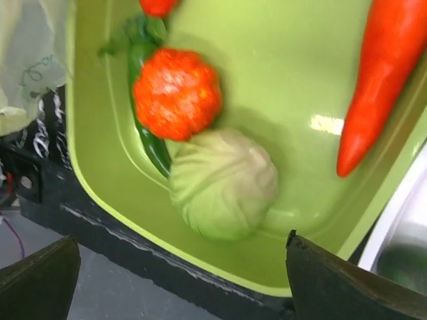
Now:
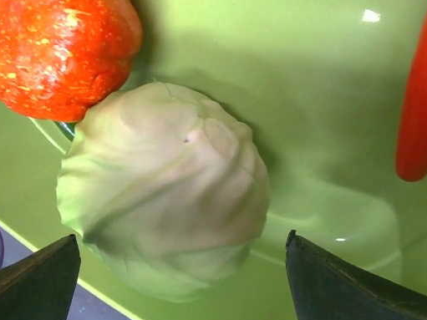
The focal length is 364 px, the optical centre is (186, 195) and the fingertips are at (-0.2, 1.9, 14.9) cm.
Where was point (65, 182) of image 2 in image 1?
[186, 168]
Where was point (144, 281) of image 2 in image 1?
[219, 218]
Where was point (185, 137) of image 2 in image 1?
[248, 150]
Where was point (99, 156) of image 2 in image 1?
[207, 154]
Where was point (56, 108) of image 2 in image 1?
[181, 133]
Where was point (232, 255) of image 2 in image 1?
[263, 208]
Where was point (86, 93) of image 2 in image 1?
[197, 127]
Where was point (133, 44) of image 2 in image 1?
[220, 108]
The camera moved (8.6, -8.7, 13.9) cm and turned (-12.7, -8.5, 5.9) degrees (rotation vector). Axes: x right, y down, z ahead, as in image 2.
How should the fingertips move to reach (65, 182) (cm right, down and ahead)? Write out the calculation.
In image 1: (186, 168)
Lens distortion: small
Corrected for the turn = (186, 168) rotated by (12.7, 8.5, -5.9) degrees = (234, 81)
Disparity in x = 234 − 65 = 169 px
Pixels from centre = 234 − 186 = 48 px
Depth = (focal length × move right − pixels from centre × move ahead) / disparity = (364 × 8.6 − 48 × 13.9) / 169 = (3130.4 − 667.2) / 169 = 2463.2 / 169 = 14.6 cm
Right of the camera = (x − centre x) × depth / focal length = (65 − 186) × 14.6 / 364 = -4.9 cm
Down from the camera = (y − centre y) × depth / focal length = (182 − 195) × 14.6 / 364 = -0.5 cm
From the fingertips = (right, down, depth) − fingertips = (-4.9, -0.5, 14.6) − (-0.2, 1.9, 14.9) = (-4.7, -2.4, -0.3) cm
Is that point where the fingertips would close? no
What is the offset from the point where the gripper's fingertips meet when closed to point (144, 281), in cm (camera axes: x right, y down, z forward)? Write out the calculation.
In image 1: (219, 218)
Lens distortion: small
Corrected for the turn = (219, 218) rotated by (12.7, 8.5, -5.9) degrees = (273, 130)
Disparity in y = 130 − 281 = -151 px
Pixels from centre = 130 − 195 = -65 px
Depth = (focal length × move down − pixels from centre × move ahead) / disparity = (364 × (-8.7) − (-65) × 13.9) / (-151) = (-3166.8 − (-903.5)) / (-151) = -2263.3 / (-151) = 15.0 cm
Right of the camera = (x − centre x) × depth / focal length = (144 − 186) × 15.0 / 364 = -1.7 cm
Down from the camera = (y − centre y) × depth / focal length = (281 − 195) × 15.0 / 364 = 3.5 cm
From the fingertips = (right, down, depth) − fingertips = (-1.7, 3.5, 15.0) − (-0.2, 1.9, 14.9) = (-1.5, 1.6, 0.1) cm
Is that point where the fingertips would close? maybe
